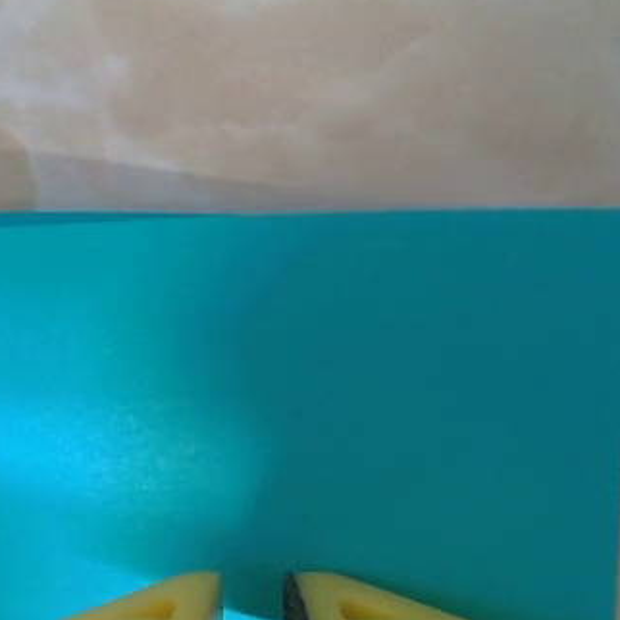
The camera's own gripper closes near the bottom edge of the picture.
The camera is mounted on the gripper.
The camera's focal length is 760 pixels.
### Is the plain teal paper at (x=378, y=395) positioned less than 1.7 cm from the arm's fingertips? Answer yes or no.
No

